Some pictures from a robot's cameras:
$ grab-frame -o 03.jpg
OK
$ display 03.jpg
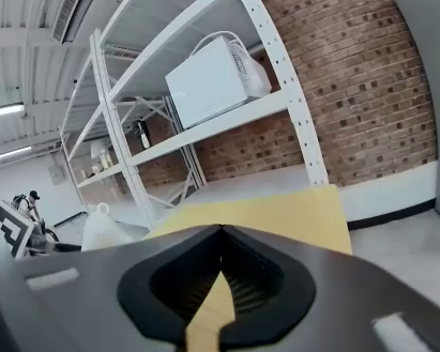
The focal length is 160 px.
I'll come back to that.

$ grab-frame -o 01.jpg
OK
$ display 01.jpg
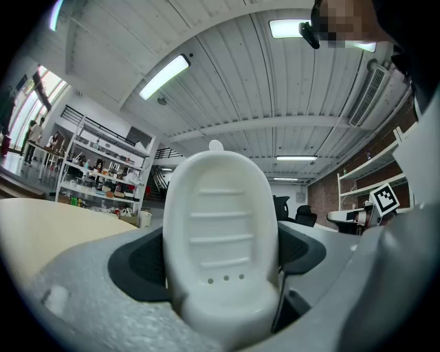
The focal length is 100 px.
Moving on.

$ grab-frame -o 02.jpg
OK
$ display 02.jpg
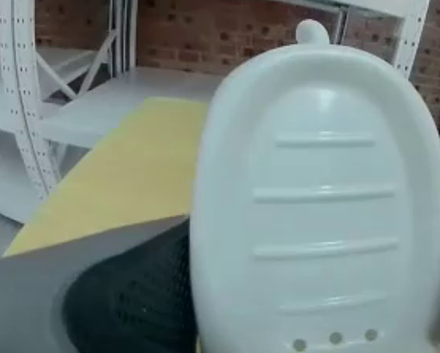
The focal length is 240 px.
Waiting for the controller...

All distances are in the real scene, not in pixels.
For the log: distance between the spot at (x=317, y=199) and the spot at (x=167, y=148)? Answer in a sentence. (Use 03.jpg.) The distance from the spot at (x=317, y=199) to the spot at (x=167, y=148) is 58.6 cm.
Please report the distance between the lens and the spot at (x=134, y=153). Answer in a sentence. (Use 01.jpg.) The camera's distance to the spot at (x=134, y=153) comes out to 245.6 cm.
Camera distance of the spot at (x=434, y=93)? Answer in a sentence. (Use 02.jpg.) From the lens, the spot at (x=434, y=93) is about 93.3 cm away.
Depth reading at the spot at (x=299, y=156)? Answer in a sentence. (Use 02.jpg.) The spot at (x=299, y=156) has a depth from the camera of 6.9 cm.
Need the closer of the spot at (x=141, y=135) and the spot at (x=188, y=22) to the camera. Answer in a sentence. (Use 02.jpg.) In the depth comparison of the spot at (x=141, y=135) and the spot at (x=188, y=22), the closer one is the spot at (x=141, y=135).
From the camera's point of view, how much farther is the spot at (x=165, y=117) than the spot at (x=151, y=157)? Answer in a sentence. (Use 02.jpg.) Subtracting the depth of the spot at (x=151, y=157) from that of the spot at (x=165, y=117) gives 8.9 cm.
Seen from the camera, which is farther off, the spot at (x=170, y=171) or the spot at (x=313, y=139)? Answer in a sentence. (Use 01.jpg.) Comparing the spot at (x=170, y=171) with the spot at (x=313, y=139), the object at greater depth is the spot at (x=170, y=171).
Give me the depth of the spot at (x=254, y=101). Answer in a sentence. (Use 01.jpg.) Looking through the camera, the spot at (x=254, y=101) is about 163.0 cm away.
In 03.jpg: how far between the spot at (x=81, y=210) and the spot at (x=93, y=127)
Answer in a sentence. As the crow flies, the spot at (x=81, y=210) to the spot at (x=93, y=127) is 602.5 cm.
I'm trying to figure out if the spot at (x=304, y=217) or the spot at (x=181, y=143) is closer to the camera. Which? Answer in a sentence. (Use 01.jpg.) Of the spot at (x=304, y=217) and the spot at (x=181, y=143), the shallower in depth is the spot at (x=304, y=217).
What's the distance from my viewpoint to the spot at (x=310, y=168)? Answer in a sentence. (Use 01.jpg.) The depth of the spot at (x=310, y=168) is 374.1 cm.
